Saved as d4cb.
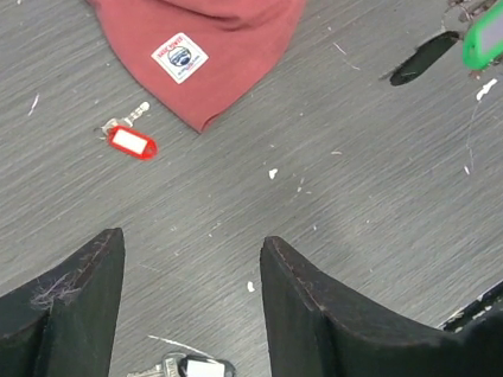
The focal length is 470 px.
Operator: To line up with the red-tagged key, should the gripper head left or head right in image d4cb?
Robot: left
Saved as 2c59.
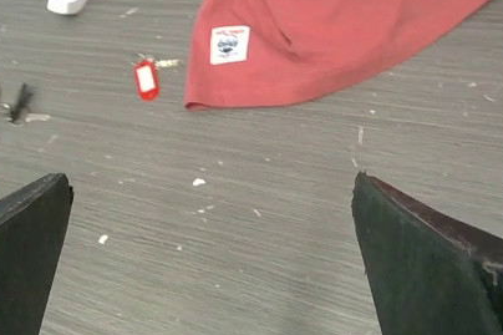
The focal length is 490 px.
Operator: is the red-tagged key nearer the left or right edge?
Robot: left
